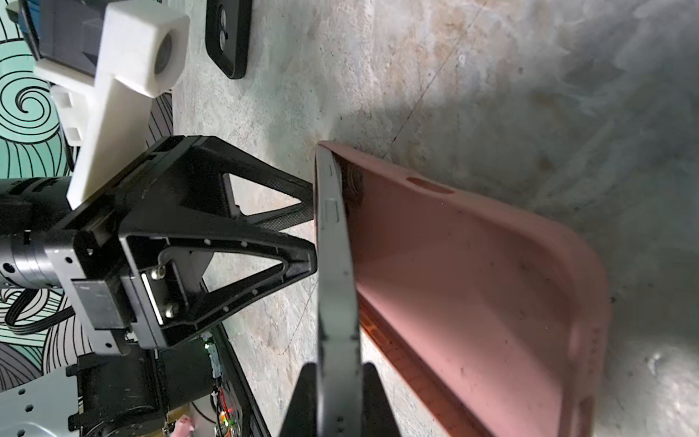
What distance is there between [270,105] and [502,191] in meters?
0.186

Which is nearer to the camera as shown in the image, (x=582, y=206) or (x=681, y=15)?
(x=681, y=15)

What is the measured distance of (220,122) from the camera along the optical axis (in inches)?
14.34

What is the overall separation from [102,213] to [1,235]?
0.195 ft

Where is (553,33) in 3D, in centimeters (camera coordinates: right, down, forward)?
(5.6, -4.8, 10.1)

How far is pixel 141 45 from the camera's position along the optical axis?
132 millimetres

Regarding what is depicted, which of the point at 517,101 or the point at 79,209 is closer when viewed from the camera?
the point at 517,101

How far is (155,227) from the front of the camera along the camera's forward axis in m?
0.150

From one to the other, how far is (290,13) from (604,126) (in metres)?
0.184

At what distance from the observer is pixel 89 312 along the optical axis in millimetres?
162

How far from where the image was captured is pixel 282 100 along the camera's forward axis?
0.804 feet

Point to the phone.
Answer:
(335,273)

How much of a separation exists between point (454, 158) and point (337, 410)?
0.093 metres

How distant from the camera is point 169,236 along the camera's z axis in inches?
5.94

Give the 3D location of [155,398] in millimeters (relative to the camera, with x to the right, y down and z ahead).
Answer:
(-208, 177, 422)

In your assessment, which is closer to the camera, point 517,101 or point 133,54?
point 517,101

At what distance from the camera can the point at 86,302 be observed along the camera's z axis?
0.524 ft

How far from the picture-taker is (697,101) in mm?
81
